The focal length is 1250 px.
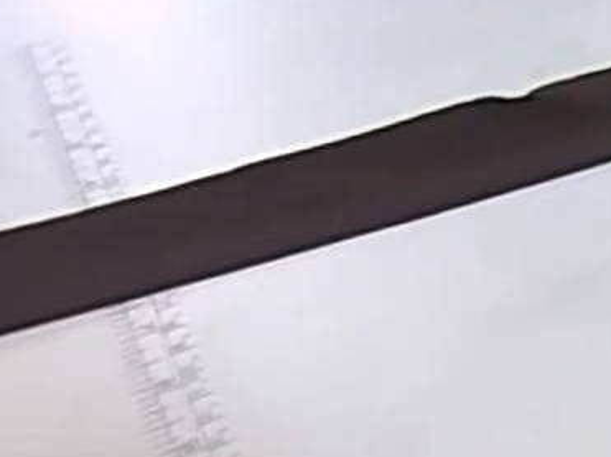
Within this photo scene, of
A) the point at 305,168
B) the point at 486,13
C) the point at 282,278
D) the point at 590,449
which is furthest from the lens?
the point at 486,13

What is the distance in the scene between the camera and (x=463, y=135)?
1.462 ft

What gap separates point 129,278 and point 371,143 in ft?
0.33

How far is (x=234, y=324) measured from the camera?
0.39 metres

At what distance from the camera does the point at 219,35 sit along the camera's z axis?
20.15 inches

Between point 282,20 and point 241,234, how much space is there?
0.442 ft

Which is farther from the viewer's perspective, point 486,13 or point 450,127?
point 486,13

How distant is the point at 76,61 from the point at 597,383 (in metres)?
0.27

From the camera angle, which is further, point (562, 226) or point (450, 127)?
point (450, 127)

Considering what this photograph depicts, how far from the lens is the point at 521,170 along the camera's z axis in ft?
1.40

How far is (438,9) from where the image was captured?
1.685 ft

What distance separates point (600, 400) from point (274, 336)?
0.10 metres

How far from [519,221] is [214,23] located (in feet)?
0.56

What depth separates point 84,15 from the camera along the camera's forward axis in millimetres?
530

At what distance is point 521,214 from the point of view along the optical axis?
0.41m

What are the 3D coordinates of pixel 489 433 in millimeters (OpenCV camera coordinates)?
(52, 58, 354)

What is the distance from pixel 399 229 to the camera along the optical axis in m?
0.41

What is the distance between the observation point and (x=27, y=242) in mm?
434

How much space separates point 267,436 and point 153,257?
0.09m

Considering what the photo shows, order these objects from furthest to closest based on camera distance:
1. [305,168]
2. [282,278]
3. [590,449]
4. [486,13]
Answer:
[486,13] > [305,168] > [282,278] > [590,449]

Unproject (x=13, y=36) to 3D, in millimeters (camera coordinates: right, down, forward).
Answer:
(-121, -80, 531)

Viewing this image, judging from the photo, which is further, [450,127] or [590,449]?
[450,127]

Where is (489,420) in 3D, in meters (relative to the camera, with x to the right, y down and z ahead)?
(0.053, 0.055, 0.357)
